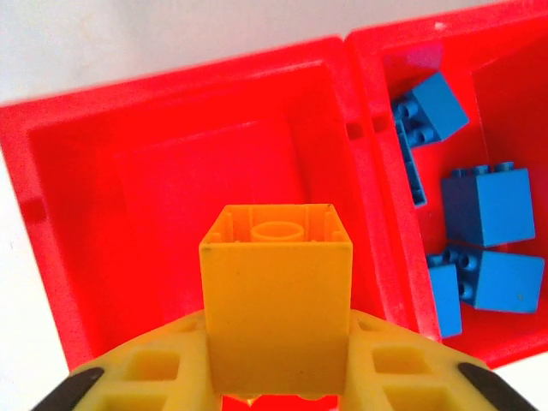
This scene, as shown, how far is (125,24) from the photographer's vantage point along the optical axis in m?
0.180

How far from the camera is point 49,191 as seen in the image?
0.364 ft

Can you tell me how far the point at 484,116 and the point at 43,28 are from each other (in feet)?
0.835

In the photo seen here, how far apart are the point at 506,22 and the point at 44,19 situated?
0.711 feet

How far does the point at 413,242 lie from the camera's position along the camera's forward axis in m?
0.126

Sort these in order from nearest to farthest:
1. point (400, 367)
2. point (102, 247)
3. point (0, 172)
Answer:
point (400, 367)
point (102, 247)
point (0, 172)

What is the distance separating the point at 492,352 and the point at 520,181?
0.303 feet

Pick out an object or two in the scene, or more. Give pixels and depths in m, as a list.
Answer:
- yellow brick (276, 282): 0.074 m

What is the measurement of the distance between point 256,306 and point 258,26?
0.559 ft

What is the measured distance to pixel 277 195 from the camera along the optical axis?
0.637 feet

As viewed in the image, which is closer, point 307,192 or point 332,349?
point 332,349

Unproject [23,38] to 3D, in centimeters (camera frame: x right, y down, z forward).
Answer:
(-13.1, -8.6, 17.4)

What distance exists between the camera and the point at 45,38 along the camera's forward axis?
0.574 ft

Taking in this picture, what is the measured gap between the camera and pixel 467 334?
7.27 inches

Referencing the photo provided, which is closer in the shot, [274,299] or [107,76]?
[274,299]

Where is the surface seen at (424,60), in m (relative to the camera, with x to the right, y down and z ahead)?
(0.067, -0.064, 0.149)

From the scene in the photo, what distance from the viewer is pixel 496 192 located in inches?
7.11

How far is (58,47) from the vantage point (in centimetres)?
17.6
